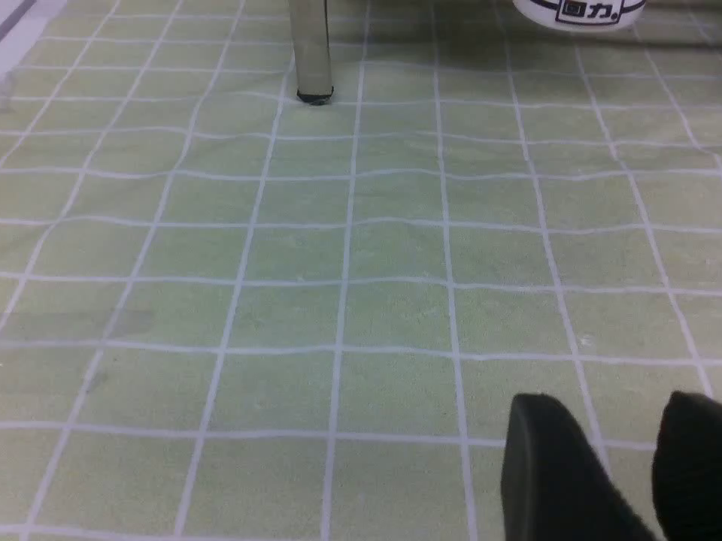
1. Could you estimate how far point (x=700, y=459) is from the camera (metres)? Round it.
0.10
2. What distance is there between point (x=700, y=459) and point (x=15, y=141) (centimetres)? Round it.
39
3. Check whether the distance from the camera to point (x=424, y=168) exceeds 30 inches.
no
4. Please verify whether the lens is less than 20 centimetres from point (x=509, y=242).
no
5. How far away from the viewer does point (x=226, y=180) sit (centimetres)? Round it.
36
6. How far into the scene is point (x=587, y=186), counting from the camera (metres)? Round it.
0.36
